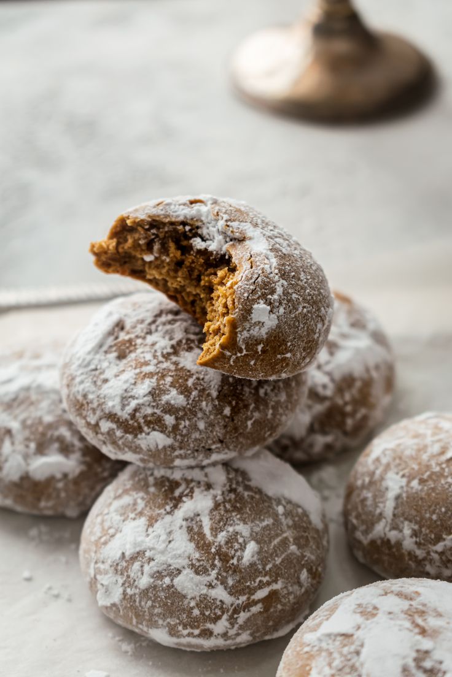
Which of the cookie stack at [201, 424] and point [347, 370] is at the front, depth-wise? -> The cookie stack at [201, 424].
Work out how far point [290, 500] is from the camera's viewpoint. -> Roughly 12.2 in.
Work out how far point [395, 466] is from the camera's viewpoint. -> Roughly 12.4 in.
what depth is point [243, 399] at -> Roughly 11.8 in.
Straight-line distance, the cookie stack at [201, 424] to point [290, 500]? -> Roughly 1.3 in.
